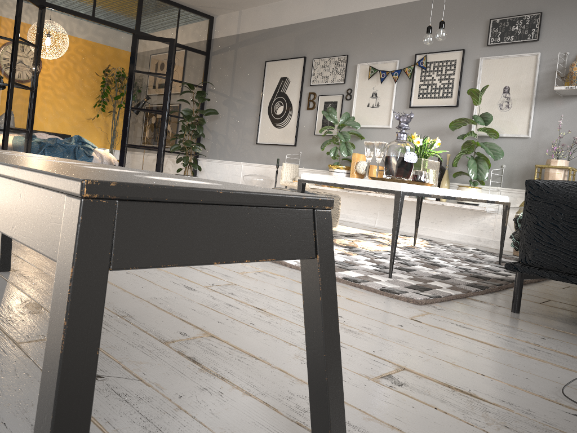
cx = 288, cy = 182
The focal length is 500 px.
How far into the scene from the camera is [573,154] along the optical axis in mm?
4452

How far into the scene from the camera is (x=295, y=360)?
1.31 metres

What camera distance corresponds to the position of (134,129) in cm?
749

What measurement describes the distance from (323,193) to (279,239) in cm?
418

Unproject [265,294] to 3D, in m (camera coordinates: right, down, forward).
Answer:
(-0.09, 0.45, 1.99)

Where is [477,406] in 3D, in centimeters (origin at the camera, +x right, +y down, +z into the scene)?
(44, 52, 116)

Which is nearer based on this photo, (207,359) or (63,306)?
(63,306)

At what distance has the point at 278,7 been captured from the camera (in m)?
7.32

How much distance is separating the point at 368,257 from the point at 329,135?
345 centimetres

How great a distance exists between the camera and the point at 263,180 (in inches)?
267

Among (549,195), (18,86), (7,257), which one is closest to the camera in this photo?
(7,257)

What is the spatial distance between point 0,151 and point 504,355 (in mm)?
1617

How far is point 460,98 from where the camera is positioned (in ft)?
17.2

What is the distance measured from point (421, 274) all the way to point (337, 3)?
4697 mm

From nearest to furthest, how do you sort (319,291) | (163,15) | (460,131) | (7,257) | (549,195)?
(319,291), (7,257), (549,195), (460,131), (163,15)

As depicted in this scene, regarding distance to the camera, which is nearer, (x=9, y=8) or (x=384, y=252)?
(x=384, y=252)

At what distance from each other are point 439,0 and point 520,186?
7.35ft

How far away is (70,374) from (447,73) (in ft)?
17.7

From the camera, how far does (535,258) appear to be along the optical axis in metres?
2.07

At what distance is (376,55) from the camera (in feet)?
19.8

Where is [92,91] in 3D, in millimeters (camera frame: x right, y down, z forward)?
(-3838, -1779, 9772)

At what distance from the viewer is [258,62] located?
7543 millimetres

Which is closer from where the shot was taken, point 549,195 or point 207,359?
point 207,359
